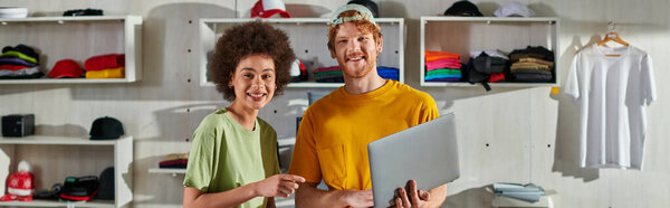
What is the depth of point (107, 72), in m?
3.160
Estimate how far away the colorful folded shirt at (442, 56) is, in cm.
301.8
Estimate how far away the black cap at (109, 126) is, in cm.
318.2
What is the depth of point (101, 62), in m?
3.160
